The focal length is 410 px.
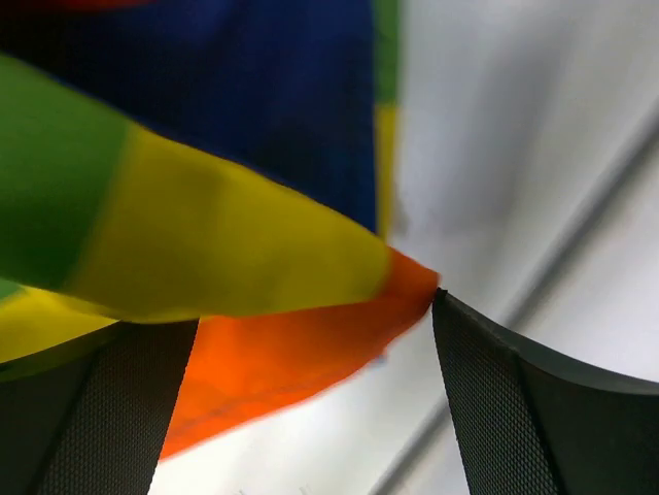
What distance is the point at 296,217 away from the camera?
0.333 ft

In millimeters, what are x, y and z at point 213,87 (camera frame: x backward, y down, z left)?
(-127, -52, 37)

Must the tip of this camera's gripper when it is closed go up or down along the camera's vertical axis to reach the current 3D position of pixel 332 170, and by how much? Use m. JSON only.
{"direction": "up", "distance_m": 0.046}

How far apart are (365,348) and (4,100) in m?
0.129

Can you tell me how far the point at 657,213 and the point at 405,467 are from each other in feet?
0.641

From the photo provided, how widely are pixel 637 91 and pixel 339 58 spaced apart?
4.43 inches

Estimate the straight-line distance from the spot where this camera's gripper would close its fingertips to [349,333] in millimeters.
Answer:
20

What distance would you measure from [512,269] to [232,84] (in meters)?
0.142

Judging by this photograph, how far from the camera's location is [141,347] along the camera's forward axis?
0.104 metres

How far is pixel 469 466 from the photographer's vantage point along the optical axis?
109mm

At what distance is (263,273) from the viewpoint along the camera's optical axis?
0.319 feet

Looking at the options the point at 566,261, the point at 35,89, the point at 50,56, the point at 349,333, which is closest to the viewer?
the point at 35,89

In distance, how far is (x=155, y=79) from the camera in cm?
12.3

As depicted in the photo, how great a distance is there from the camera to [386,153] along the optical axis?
150 millimetres

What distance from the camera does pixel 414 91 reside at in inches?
5.61

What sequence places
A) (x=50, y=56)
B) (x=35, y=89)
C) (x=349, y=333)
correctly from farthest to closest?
(x=349, y=333) → (x=50, y=56) → (x=35, y=89)

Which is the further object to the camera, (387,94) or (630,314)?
(630,314)

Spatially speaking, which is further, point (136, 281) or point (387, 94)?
point (387, 94)

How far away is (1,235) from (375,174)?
113 millimetres

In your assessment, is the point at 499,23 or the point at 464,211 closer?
the point at 499,23

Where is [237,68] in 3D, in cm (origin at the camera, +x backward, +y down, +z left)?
(-12.6, -5.7, 2.9)

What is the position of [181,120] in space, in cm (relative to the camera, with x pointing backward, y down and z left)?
(-13.0, -4.2, 4.8)

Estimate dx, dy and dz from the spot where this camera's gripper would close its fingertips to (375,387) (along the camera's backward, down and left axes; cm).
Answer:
(-6.8, 5.6, -3.1)

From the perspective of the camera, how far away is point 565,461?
65 mm

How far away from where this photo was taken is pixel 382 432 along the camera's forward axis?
23.7cm

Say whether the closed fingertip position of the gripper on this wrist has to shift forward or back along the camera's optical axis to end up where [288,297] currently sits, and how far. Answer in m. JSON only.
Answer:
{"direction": "back", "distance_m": 0.045}

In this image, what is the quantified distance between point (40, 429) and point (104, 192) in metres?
0.043
